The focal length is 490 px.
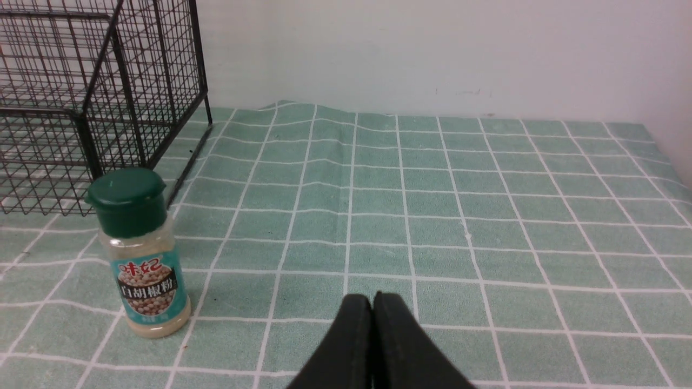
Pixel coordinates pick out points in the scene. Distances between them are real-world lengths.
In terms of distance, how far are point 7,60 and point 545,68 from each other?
1.986 feet

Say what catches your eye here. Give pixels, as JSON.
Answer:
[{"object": "rack", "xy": [81, 108]}]

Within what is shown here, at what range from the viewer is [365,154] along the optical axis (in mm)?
507

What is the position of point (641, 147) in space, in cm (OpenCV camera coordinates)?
(31.3, -6.2, 54.1)

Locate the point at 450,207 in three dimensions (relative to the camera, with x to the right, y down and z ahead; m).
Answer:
(0.084, 0.004, 0.434)

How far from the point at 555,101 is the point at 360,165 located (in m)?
0.26

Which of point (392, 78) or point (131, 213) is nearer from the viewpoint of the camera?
point (131, 213)

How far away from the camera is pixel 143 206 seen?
0.26m

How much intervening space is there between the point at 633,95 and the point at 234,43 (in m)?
0.46

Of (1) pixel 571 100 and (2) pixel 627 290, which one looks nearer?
(2) pixel 627 290

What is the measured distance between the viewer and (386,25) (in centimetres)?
52.6

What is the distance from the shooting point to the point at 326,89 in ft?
1.88

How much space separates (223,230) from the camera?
39.7cm

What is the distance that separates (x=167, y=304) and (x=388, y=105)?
1.208 ft

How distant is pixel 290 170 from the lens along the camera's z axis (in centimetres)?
47.6

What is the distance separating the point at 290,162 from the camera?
487mm

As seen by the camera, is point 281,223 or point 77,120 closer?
point 77,120

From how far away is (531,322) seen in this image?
327 mm
